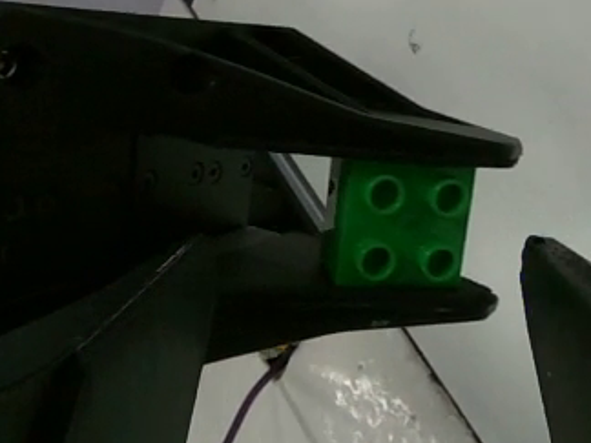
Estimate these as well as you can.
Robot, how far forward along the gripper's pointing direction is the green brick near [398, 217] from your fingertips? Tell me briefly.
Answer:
It's 0.6 inches.
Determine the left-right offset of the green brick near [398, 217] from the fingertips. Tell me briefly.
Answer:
Maybe 0.3 inches right.
